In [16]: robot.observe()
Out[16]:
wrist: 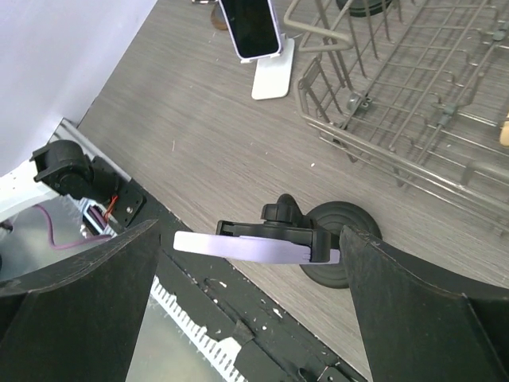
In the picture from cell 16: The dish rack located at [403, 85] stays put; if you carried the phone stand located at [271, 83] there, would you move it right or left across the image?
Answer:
right
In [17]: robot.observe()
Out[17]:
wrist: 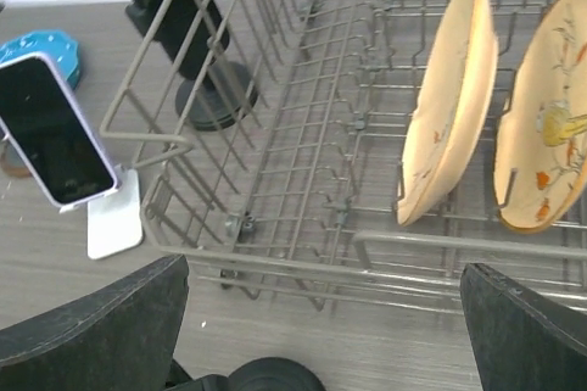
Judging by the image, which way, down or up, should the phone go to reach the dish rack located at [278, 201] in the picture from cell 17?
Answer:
down
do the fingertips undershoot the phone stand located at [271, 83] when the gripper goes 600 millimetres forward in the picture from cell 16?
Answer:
no
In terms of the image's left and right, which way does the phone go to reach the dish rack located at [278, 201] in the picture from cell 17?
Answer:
right
